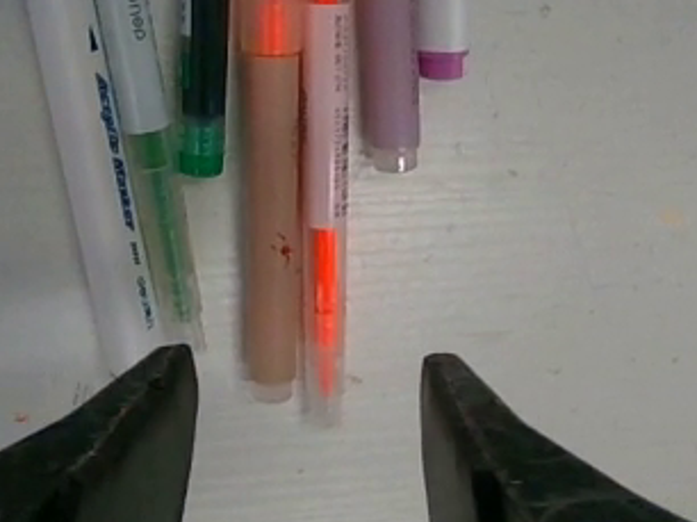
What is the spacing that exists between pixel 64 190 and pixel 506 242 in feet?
0.350

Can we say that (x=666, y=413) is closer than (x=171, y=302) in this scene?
No

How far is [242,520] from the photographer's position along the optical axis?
0.756ft

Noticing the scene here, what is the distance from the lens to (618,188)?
229 millimetres

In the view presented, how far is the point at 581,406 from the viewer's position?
0.252 metres

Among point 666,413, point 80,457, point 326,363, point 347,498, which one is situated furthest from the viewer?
point 666,413

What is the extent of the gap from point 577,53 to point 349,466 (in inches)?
4.66

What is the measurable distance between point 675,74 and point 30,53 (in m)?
0.151

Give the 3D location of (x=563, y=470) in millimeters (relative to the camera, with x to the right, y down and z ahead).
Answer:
(22, 22, 93)

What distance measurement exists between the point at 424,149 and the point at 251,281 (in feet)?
0.166

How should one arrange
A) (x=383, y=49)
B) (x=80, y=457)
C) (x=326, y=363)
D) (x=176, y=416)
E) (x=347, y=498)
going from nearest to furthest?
1. (x=80, y=457)
2. (x=176, y=416)
3. (x=383, y=49)
4. (x=326, y=363)
5. (x=347, y=498)

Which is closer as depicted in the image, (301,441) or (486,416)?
(486,416)

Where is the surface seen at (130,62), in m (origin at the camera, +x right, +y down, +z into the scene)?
(-0.043, -0.039, 0.176)

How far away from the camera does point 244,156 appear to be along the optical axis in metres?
0.192

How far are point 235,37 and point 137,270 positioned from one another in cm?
5.4

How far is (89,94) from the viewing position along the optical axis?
6.98 inches

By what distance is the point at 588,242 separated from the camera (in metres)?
0.232

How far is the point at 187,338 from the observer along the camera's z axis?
0.202 metres

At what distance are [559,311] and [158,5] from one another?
5.03 inches

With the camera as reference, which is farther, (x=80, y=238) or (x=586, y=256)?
(x=586, y=256)

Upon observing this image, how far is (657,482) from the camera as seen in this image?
271 millimetres

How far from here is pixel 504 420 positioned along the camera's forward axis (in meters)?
0.109

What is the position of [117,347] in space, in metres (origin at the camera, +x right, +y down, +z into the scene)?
(-0.052, 0.019, 0.199)
